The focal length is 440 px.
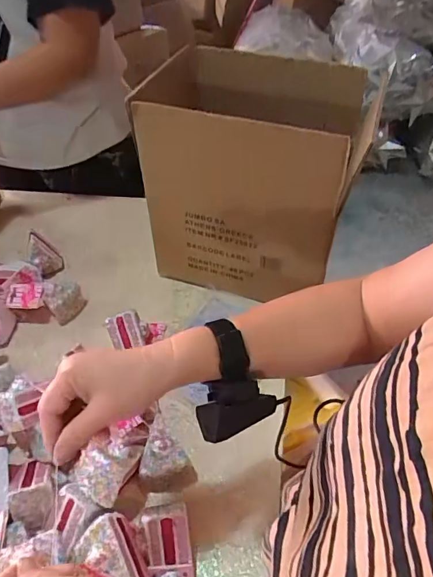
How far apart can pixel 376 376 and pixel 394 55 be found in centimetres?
241.0

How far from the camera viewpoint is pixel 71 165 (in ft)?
3.343

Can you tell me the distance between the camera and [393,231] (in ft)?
7.204

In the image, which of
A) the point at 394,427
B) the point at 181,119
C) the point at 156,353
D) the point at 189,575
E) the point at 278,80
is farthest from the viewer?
the point at 278,80

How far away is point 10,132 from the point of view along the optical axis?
891mm

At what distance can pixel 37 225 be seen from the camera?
1.011 m

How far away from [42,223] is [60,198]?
97 mm

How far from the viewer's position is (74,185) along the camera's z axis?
108.4 centimetres

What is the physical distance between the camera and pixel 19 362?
0.730m

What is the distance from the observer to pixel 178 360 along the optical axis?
0.374 m

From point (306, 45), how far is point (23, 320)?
2344 mm

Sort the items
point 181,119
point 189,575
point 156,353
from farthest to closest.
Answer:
point 181,119 > point 189,575 > point 156,353

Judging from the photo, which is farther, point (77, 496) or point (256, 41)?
point (256, 41)

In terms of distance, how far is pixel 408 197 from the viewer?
7.362 ft

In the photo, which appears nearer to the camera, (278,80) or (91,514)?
(91,514)

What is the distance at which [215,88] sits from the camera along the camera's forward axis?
80.8cm

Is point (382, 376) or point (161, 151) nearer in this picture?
point (382, 376)

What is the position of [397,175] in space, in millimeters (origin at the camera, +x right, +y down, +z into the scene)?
(975, -610, 2300)

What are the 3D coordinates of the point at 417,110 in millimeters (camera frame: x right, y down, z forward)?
(1080, -959, 2288)

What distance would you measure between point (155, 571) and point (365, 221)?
1945 mm

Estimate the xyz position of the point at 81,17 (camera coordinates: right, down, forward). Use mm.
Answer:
(-259, -523, 838)

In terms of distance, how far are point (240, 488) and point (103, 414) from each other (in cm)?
33.3

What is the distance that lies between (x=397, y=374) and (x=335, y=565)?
12.8 cm
